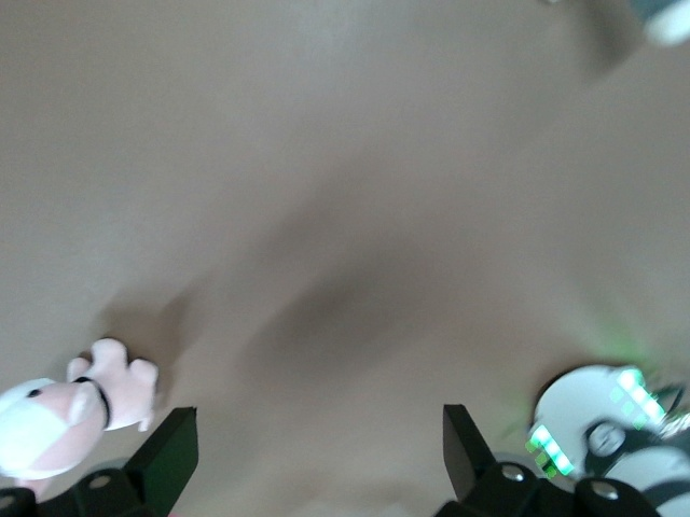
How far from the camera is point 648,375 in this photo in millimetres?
652

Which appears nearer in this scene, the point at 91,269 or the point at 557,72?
the point at 557,72

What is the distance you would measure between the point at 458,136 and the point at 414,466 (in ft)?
1.78

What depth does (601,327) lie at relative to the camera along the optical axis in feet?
2.01

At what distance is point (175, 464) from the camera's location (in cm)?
13.1

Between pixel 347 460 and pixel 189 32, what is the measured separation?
2.128ft

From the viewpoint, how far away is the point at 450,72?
1.520ft

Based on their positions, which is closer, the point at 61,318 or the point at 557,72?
the point at 557,72

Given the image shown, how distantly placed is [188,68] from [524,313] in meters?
0.53

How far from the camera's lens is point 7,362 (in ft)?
1.91

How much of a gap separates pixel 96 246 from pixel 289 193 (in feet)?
0.83

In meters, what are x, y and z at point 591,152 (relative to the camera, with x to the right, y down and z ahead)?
(0.299, -0.132, 0.507)

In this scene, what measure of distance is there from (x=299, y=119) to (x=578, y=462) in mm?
573

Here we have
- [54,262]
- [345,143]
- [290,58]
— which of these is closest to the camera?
[290,58]

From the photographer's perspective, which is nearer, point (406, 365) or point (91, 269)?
point (91, 269)

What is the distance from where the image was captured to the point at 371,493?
2.380 ft

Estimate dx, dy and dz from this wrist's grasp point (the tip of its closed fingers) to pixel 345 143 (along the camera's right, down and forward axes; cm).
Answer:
(0.8, -19.6, 32.4)

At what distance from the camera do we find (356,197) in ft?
1.69

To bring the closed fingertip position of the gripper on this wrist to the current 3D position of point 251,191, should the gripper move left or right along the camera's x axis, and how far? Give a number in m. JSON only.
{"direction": "left", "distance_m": 0.105}

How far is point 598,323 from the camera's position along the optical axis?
1.996ft

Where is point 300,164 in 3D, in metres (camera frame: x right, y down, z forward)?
(-0.056, -0.114, 0.495)

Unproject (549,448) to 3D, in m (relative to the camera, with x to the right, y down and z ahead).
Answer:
(0.302, 0.282, 0.619)

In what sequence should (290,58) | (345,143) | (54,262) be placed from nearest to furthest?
(290,58), (345,143), (54,262)

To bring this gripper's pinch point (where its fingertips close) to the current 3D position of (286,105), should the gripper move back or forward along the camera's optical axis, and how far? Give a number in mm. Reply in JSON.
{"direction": "forward", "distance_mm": 304}

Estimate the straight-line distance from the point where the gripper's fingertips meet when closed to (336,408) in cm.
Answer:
51.1

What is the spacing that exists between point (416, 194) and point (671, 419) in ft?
1.80

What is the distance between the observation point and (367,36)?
444 mm
